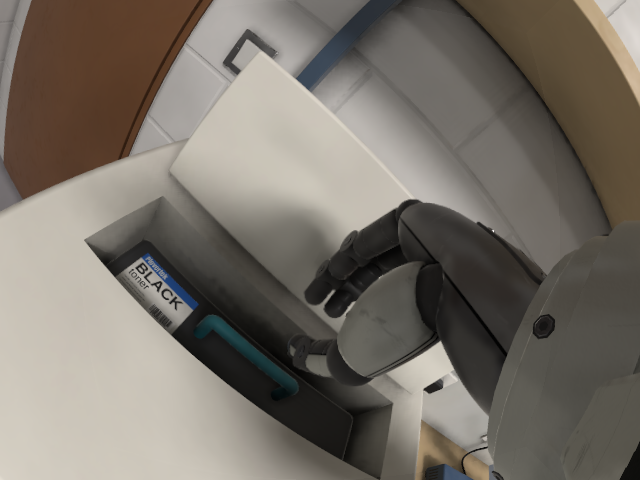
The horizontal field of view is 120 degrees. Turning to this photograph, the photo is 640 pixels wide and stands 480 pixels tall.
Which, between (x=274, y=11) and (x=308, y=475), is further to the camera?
(x=274, y=11)

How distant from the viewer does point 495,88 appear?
0.411m

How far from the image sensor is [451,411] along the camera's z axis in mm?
623

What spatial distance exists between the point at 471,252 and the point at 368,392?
0.751ft

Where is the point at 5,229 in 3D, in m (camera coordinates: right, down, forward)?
(-0.181, -0.006, 0.109)

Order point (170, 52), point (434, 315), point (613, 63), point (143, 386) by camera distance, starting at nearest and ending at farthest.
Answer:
point (434, 315)
point (143, 386)
point (613, 63)
point (170, 52)

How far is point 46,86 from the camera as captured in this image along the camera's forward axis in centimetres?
64.9

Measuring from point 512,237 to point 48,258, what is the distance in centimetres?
65.6

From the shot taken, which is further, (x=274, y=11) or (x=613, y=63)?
(x=274, y=11)

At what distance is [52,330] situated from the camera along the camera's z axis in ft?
0.355

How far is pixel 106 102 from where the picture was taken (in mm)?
614

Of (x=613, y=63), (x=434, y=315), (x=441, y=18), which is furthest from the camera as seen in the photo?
(x=441, y=18)

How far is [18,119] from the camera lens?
30.10 inches

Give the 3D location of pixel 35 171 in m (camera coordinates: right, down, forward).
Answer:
(-1.172, -0.282, 0.848)

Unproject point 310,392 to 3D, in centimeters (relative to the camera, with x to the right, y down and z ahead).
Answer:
(-0.8, 13.6, 25.0)

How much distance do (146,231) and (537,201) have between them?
0.608m

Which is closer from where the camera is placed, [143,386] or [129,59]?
[143,386]

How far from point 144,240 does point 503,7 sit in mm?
482

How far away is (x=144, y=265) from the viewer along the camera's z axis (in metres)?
0.214

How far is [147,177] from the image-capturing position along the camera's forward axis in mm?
215

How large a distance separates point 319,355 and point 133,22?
0.812 meters

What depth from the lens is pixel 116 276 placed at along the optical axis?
0.190 meters

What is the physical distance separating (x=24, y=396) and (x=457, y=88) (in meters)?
0.603
